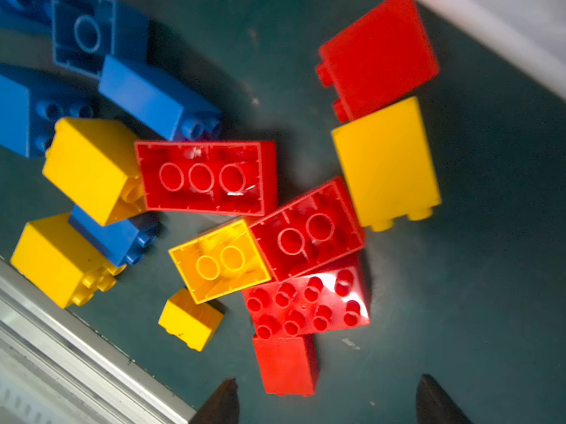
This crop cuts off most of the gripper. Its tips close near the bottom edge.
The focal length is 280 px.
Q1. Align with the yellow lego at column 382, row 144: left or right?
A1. In this image, the yellow lego at column 382, row 144 sits on the gripper's right.

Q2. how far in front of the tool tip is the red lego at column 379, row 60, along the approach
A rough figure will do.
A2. The approach depth from the fingertips to the red lego at column 379, row 60 is about 7 cm.

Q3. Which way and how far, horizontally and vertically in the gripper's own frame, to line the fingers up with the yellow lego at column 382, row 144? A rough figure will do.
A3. The alignment correction needed for the yellow lego at column 382, row 144 in gripper coordinates is 3 cm to the right and 7 cm up.

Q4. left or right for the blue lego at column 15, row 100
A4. With the gripper as reference, the blue lego at column 15, row 100 sits to the left.

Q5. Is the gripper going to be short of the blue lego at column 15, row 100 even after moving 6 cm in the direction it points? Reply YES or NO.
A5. YES.

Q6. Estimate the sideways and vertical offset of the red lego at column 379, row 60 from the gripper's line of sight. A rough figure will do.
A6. Getting the TCP in line with the red lego at column 379, row 60 takes 3 cm to the right and 10 cm up.

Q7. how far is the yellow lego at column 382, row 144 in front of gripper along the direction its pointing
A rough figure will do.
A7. Ignoring sideways offset, the yellow lego at column 382, row 144 is ahead of the fingertips along the gripper's axis by 5 cm.

